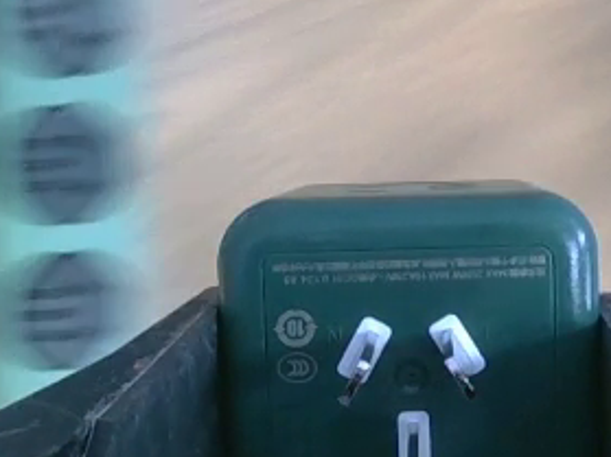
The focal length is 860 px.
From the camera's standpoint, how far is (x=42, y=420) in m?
0.095

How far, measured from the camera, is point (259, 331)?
128 mm

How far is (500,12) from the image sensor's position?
0.435m

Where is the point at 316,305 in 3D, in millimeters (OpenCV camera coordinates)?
(2, 11, 126)

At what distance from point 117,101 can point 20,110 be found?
30mm

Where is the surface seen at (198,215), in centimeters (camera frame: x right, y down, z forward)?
(-4.0, -0.5, 33.8)

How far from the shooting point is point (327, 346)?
4.97 inches

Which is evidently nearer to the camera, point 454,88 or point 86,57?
point 86,57

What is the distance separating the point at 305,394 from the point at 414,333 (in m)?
0.018

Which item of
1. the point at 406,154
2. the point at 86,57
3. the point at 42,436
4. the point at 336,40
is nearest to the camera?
the point at 42,436

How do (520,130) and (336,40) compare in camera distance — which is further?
(520,130)

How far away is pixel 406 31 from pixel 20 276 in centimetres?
20.9

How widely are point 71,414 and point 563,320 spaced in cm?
6.8

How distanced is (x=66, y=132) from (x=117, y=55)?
30 millimetres

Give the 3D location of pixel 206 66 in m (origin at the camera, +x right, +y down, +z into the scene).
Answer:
(-0.036, -0.062, 0.337)

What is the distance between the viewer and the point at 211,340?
130mm

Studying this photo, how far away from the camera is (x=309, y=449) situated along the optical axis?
0.418ft

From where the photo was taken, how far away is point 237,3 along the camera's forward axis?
0.342m

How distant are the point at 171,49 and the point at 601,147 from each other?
0.283m

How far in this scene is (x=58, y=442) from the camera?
0.288 feet

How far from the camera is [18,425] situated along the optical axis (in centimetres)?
9.4

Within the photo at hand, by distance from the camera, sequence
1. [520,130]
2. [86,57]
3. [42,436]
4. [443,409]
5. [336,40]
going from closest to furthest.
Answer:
[42,436] → [443,409] → [86,57] → [336,40] → [520,130]

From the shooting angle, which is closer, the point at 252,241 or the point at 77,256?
the point at 252,241
